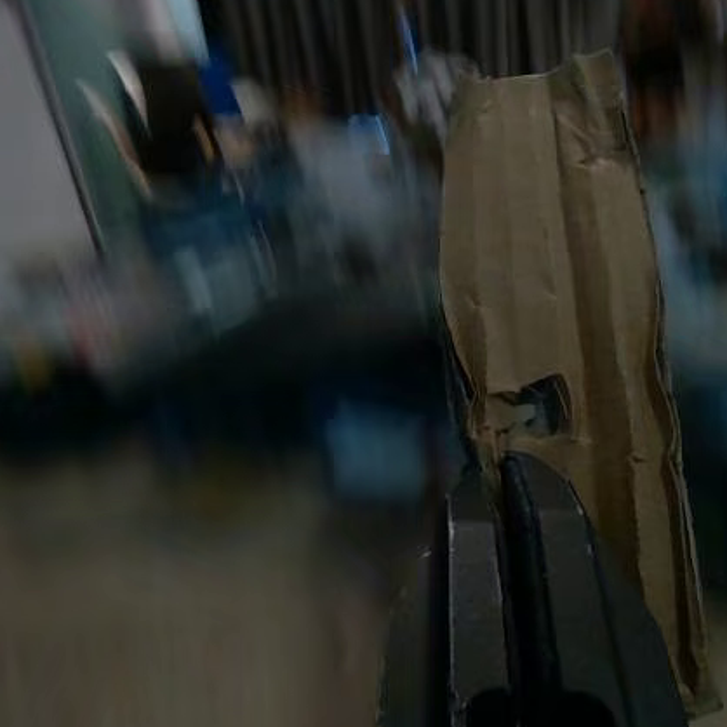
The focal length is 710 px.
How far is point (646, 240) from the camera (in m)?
0.138
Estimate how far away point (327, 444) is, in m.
0.327
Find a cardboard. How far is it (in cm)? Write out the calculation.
Position in the image: (552, 291)
Endpoints: (469, 409), (668, 380)
Apparent size = √((668 − 469)² + (409 − 380)²) = 201 px
Real size ≈ 3.7 cm
Distance = focal length × real size / apparent size = 710 × 3.7 / 201 = 13.1 cm
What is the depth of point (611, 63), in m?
0.147
